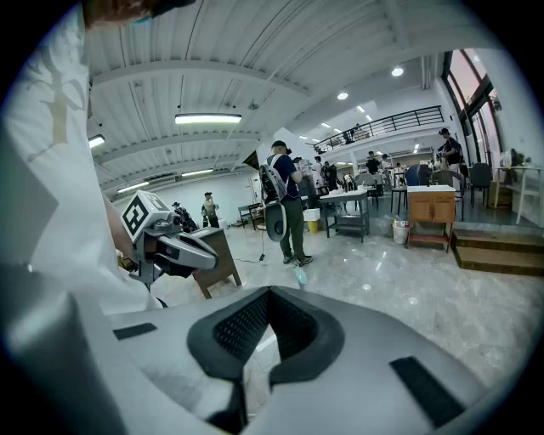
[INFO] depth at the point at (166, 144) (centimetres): 217
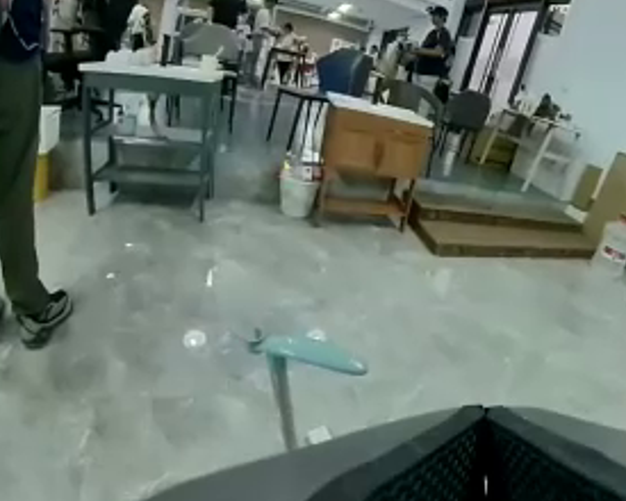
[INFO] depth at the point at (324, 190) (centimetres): 228
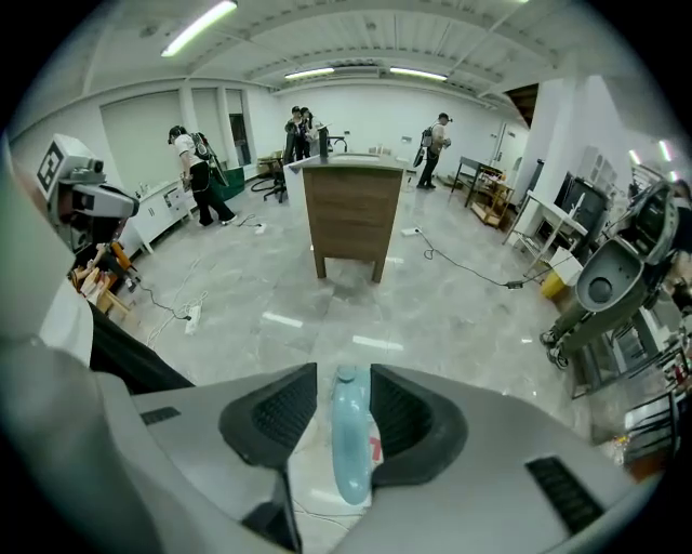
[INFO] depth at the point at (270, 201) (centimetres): 238
